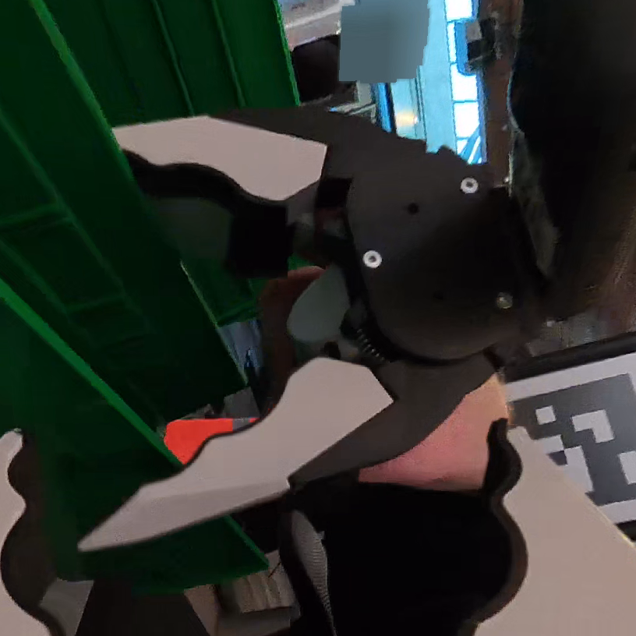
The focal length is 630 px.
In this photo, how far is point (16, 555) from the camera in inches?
3.37

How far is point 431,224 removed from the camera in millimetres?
216

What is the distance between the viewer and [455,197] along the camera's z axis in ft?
0.725

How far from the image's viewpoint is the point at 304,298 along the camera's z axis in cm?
22.7

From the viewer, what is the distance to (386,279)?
0.205 meters

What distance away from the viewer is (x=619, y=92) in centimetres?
13.6

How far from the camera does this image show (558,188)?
0.168 m

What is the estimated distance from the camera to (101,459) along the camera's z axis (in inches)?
6.77
